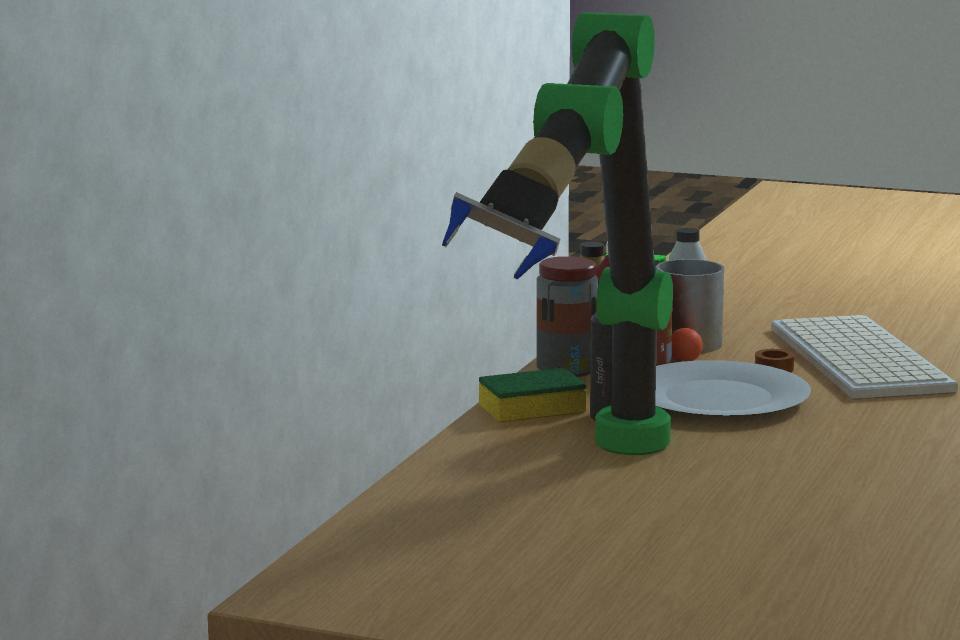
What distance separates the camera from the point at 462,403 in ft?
11.149

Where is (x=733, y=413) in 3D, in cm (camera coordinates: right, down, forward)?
(28.4, 10.5, 236.1)

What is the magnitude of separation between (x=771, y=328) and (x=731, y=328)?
5.2 cm

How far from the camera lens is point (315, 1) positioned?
276.0cm

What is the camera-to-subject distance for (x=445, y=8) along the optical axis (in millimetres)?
3174

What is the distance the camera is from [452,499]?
2.140 metres

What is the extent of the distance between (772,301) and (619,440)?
0.677 meters

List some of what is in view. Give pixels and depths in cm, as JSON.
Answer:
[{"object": "ball", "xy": [686, 345], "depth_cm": 257.3}, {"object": "sponge", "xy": [532, 394], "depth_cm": 237.9}]

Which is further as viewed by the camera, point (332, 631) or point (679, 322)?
point (679, 322)

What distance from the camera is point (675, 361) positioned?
2603 mm

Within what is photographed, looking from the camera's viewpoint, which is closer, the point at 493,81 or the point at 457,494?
the point at 457,494

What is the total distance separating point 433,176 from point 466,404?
421mm

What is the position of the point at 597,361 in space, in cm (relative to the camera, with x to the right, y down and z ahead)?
(13.1, 4.6, 234.8)

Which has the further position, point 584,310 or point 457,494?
point 584,310

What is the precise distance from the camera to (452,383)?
3.349 meters

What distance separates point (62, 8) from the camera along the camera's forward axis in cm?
220.5

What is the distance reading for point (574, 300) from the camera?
2.507 metres

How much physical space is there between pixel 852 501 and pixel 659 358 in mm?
461
